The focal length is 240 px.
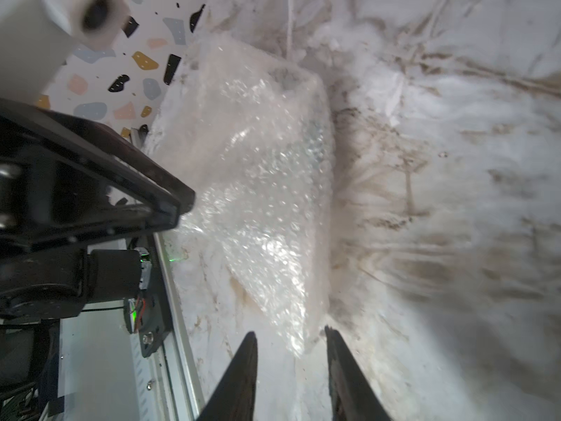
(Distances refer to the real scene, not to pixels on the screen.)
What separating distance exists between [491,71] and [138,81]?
548 millimetres

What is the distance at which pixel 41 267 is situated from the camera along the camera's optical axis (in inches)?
9.87

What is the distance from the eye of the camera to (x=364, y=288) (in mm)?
146

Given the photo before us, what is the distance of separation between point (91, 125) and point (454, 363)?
0.21 metres

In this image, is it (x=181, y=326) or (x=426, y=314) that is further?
(x=181, y=326)

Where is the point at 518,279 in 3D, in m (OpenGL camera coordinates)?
(0.107, -0.029, -0.100)

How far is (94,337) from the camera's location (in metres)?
0.48

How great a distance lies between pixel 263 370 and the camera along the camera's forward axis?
0.19 metres

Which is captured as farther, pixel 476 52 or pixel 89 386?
pixel 89 386

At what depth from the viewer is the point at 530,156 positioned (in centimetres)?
10.3

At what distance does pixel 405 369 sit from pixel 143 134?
1.911 ft

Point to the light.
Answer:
[262, 181]

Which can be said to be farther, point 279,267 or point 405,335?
point 279,267

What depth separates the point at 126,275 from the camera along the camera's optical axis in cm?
31.5

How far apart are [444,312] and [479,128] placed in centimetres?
9.0

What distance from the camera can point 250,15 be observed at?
0.28 meters

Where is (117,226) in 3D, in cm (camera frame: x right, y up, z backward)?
(-8.0, -0.7, -12.1)

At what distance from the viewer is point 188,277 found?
0.29 m
